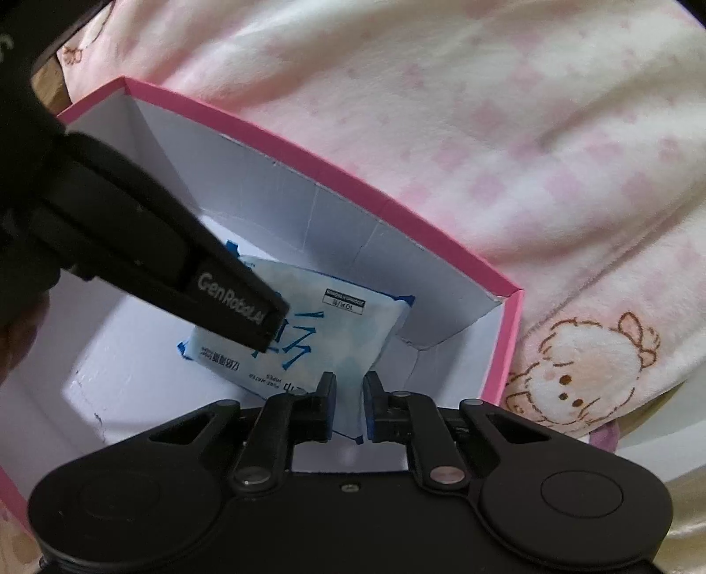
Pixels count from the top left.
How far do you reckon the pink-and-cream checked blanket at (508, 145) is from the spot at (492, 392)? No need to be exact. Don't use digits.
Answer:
Five inches
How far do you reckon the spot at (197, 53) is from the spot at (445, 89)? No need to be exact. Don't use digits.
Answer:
Six inches
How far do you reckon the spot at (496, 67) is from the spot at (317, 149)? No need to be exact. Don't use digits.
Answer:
Five inches
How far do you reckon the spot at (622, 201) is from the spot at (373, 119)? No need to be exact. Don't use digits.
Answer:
Six inches
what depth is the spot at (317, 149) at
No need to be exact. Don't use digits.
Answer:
Seven inches
